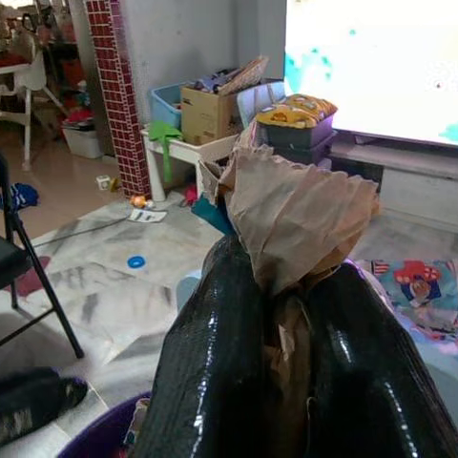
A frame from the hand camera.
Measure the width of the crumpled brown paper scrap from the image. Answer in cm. 2.5 cm
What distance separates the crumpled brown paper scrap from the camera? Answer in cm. 6.8 cm
